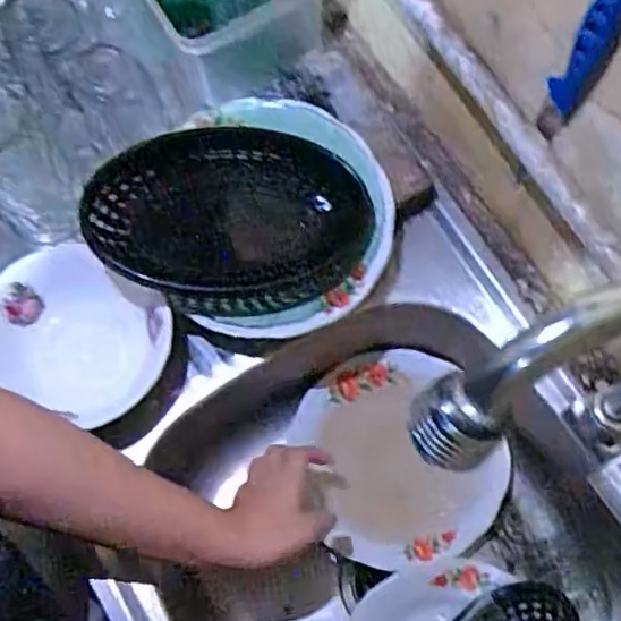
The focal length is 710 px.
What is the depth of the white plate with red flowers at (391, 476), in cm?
69.7
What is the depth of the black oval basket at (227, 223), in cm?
56.5
